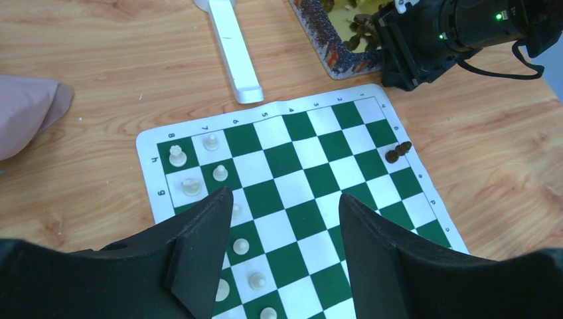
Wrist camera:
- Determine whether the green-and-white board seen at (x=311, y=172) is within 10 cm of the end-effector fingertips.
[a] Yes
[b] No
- b
